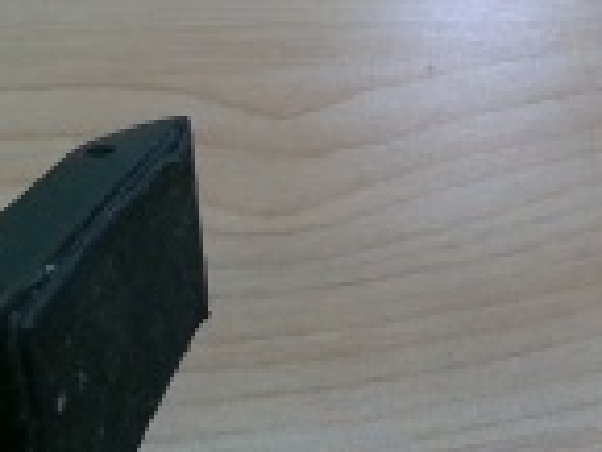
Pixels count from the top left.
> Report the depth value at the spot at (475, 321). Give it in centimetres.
15.0 centimetres.
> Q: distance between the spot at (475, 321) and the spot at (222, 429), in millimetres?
They're about 44 millimetres apart.
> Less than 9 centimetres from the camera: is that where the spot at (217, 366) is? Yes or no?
no
